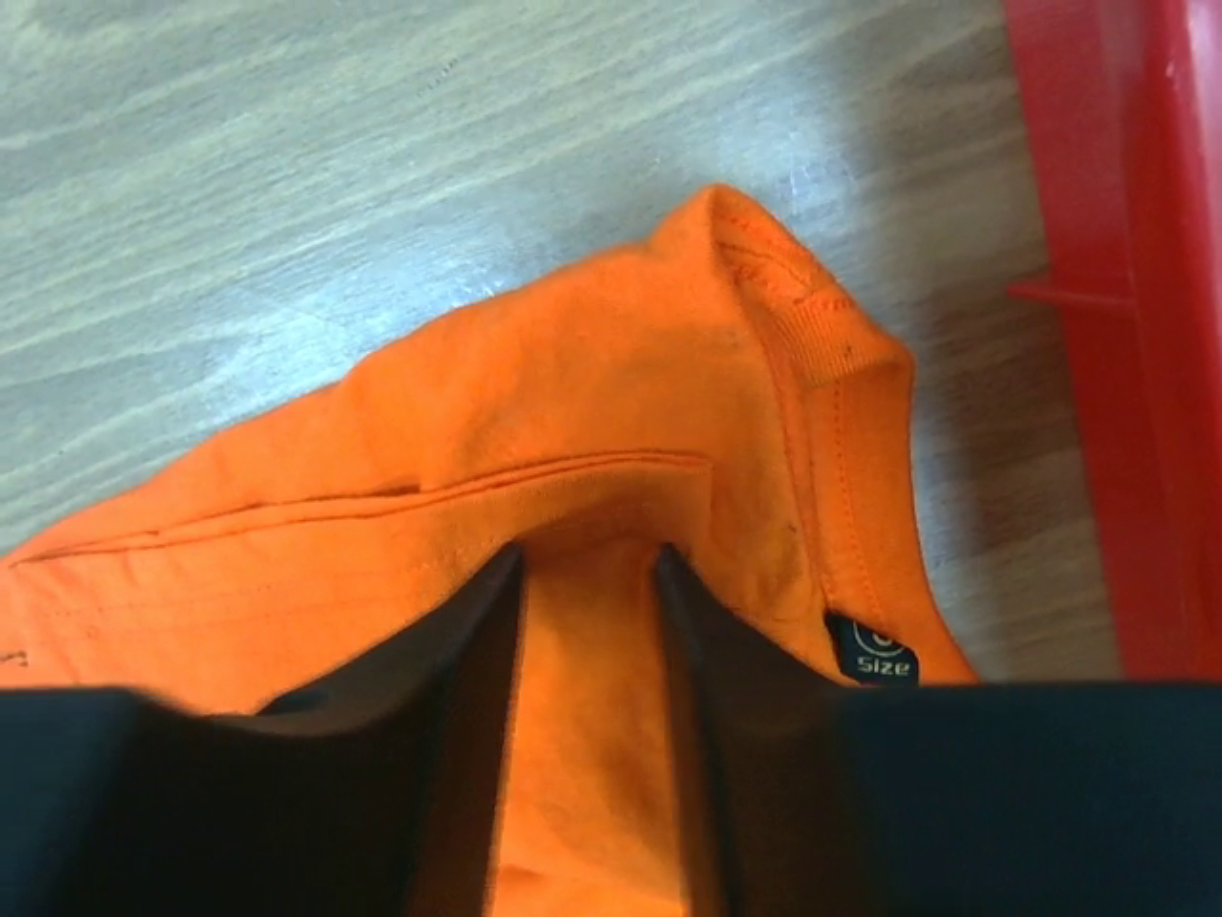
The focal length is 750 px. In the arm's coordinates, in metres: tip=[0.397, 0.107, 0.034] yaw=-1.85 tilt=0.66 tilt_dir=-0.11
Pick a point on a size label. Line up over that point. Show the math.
Size label: pixel (881, 650)
Spot straight below the gripper: (585, 561)
Offset right in the image ≈ 0.060 m
Offset up in the image ≈ -0.021 m
Image right, in the arm's axes = (cos(yaw), sin(yaw)) = (cos(-1.85), sin(-1.85)) = (-0.276, -0.961)
Image up, in the arm's axes = (-sin(yaw), cos(yaw)) = (0.961, -0.276)
Move = offset right · image right + offset up · image up = 0.060 · (-0.276, -0.961) + (-0.021) · (0.961, -0.276) = (-0.037, -0.052) m
Target = tip + move = (0.397, 0.107) + (-0.037, -0.052) = (0.360, 0.055) m
Distance to move = √((-0.037)² + (-0.052)²) = 0.064 m
Lined up to begin with (within 0.02 m)? 0.064 ≥ 0.02, so no
